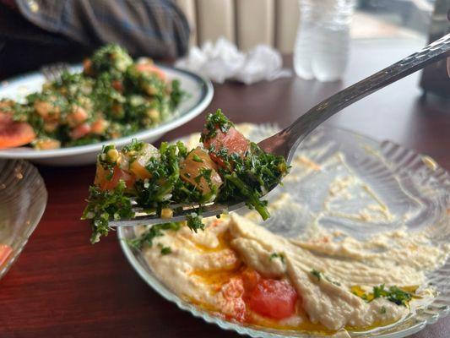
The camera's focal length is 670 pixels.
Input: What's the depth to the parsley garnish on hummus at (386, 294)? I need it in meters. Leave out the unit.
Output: 0.349
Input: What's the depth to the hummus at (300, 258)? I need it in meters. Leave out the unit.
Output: 0.378
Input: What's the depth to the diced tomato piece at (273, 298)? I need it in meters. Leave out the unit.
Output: 0.343
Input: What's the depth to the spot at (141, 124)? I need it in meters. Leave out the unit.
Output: 0.523
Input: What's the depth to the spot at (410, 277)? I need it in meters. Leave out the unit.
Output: 0.365
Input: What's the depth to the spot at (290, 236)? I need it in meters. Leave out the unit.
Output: 0.409
